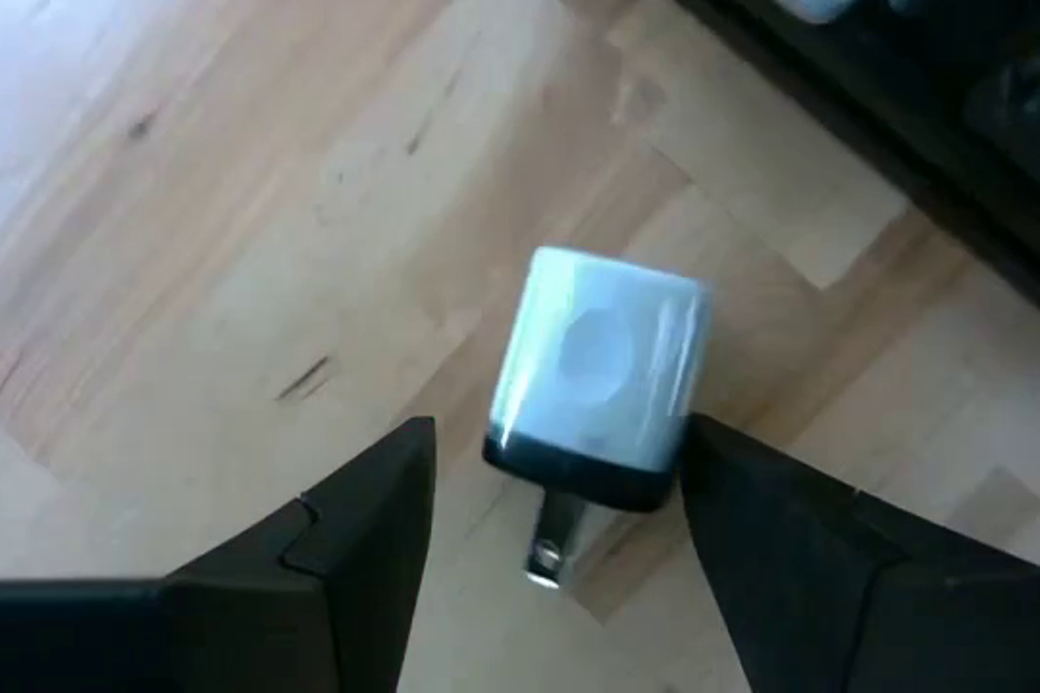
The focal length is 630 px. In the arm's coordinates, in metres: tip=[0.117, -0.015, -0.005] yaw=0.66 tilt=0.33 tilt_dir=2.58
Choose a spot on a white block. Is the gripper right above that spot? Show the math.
White block: at (598, 385)
Going straight down, the gripper lands at: (570, 448)
Gap right in the image ≈ 0.004 m
Gap up in the image ≈ 0.013 m
Image right, in the arm's axes = (cos(yaw), sin(yaw)) = (cos(0.66), sin(0.66)) = (0.790, 0.613)
Image up, in the arm's axes = (-sin(yaw), cos(yaw)) = (-0.613, 0.790)
Move = gap right × image right + gap up × image up = 0.004 × (0.790, 0.613) + 0.013 × (-0.613, 0.790) = (-0.005, 0.013) m
Target = tip + move = (0.117, -0.015) + (-0.005, 0.013) = (0.112, -0.002) m
Distance to move = √((-0.005)² + 0.013²) = 0.014 m
Lined up (within 0.02 m)? 0.014 < 0.02, so yes
